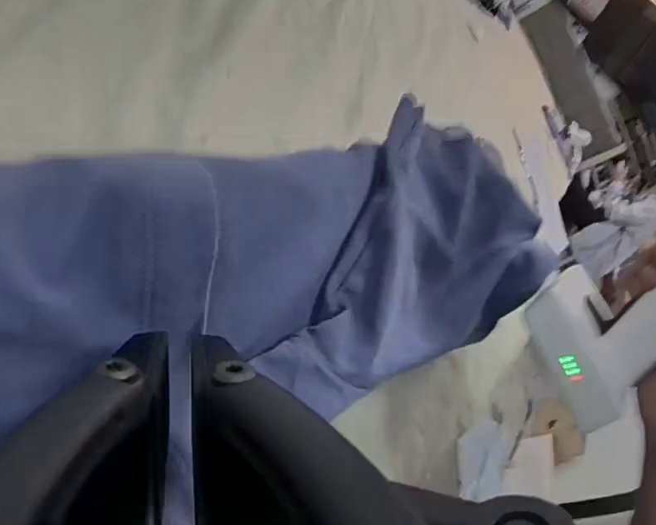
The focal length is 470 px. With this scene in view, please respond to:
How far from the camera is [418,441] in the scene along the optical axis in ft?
0.916

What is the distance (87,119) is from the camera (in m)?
0.140

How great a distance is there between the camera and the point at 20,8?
11.9cm

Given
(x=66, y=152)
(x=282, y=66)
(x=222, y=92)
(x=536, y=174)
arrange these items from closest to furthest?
(x=66, y=152) → (x=222, y=92) → (x=282, y=66) → (x=536, y=174)

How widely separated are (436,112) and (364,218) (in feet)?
0.855

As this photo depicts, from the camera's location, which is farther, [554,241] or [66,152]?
[554,241]

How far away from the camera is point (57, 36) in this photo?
0.131 m

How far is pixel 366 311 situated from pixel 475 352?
0.679ft

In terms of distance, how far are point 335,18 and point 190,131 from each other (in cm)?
18.6

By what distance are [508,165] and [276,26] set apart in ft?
1.531

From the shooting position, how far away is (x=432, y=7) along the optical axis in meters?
0.552

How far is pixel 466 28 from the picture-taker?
0.701 meters

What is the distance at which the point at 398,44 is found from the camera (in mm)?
394

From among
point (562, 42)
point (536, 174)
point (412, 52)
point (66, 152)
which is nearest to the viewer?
point (66, 152)

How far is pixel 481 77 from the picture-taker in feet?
2.110

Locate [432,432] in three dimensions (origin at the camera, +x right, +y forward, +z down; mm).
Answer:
(69, 292, 107)

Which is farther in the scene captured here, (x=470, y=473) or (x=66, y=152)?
(x=470, y=473)

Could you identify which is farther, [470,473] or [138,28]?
[470,473]

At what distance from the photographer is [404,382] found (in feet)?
0.902

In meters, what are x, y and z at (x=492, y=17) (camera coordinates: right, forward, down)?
(0.842, 1.984, -1.074)

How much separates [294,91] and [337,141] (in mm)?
40

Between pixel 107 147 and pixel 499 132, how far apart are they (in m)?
0.597

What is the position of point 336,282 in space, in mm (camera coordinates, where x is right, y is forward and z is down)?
(3, 184, 8)
